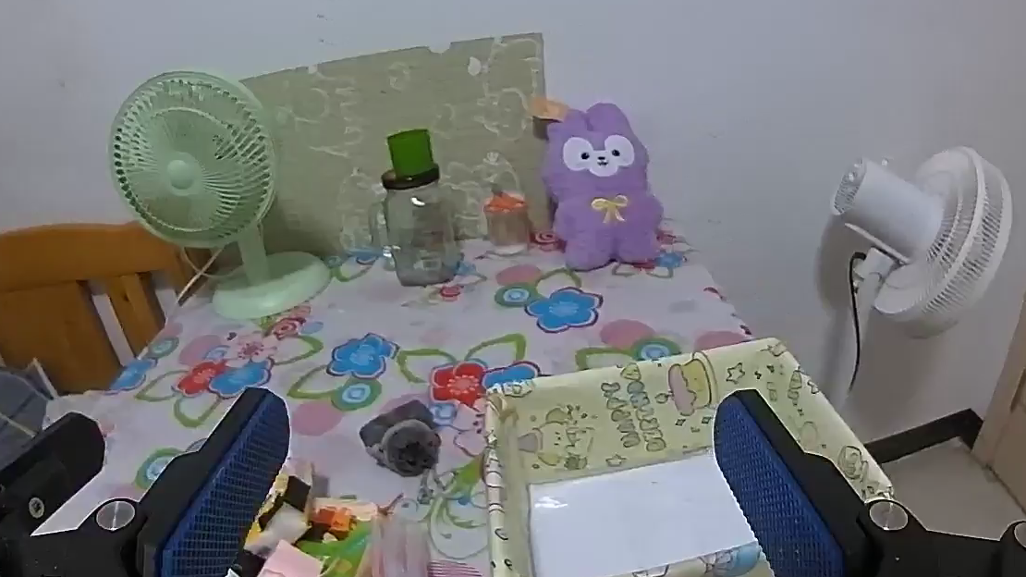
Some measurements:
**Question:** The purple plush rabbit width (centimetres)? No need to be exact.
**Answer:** 12cm or so.

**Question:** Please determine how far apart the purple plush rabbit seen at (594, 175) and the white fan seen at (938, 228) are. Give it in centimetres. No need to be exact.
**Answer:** 50cm or so.

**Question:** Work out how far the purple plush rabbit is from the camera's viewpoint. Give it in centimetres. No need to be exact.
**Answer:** The camera is 69cm from the purple plush rabbit.

